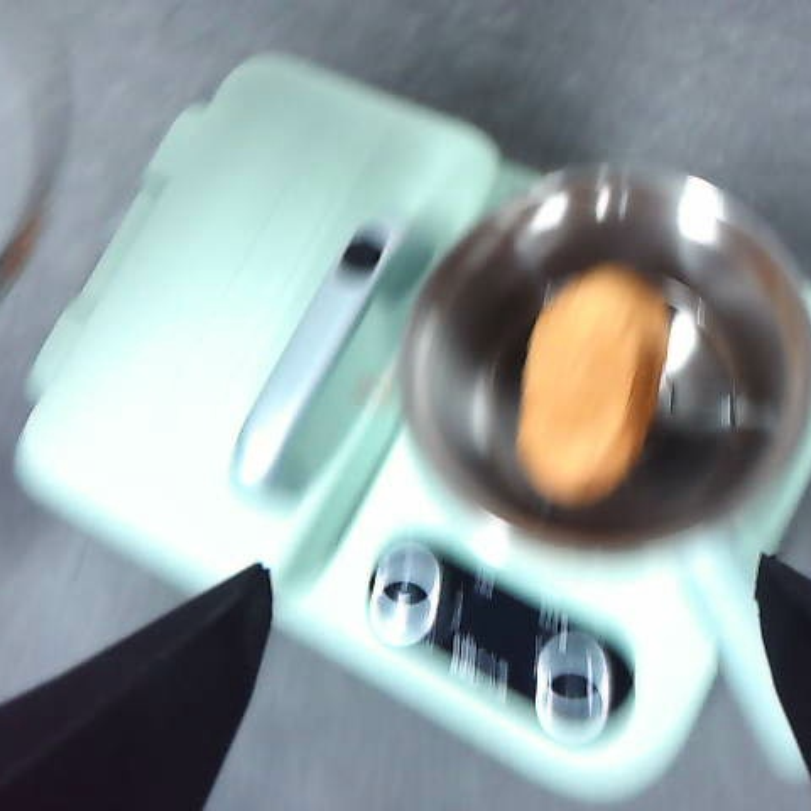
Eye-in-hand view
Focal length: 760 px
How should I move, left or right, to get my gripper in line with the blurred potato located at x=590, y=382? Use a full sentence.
Aligning the TCP with the blurred potato located at x=590, y=382 requires a shift to the right.
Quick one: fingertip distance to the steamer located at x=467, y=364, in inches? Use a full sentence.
The gap from the gripper tips to the steamer located at x=467, y=364 is around 6.9 in.
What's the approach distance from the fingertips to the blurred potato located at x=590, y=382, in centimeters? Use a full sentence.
Depth-wise, along the approach, the blurred potato located at x=590, y=382 lies in front of the fingers by 16.0 cm.
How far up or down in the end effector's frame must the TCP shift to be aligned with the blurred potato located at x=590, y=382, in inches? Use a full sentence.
The gripper's vertical error to the blurred potato located at x=590, y=382, expressed in its own frame, is 0.9 in down.
